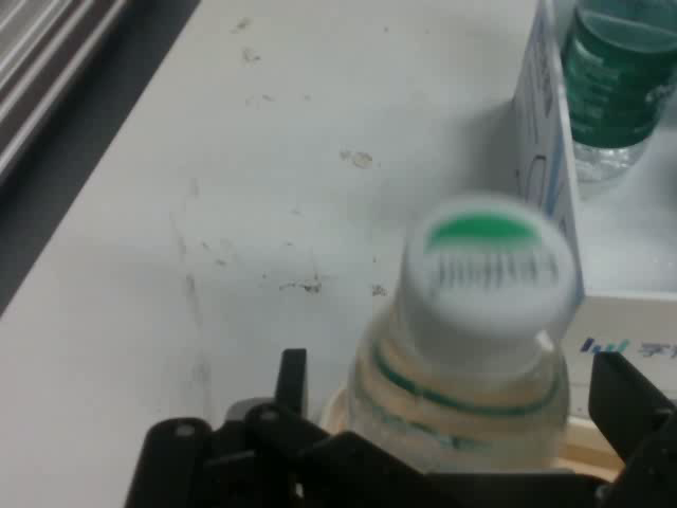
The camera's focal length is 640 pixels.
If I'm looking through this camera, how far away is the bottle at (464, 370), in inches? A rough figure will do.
5 inches

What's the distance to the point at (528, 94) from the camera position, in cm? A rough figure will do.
37 centimeters

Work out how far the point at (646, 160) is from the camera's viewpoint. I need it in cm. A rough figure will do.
38 centimeters

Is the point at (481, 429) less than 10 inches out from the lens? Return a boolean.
true

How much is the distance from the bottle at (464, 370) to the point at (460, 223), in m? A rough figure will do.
0.03 meters

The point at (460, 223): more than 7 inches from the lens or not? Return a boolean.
false

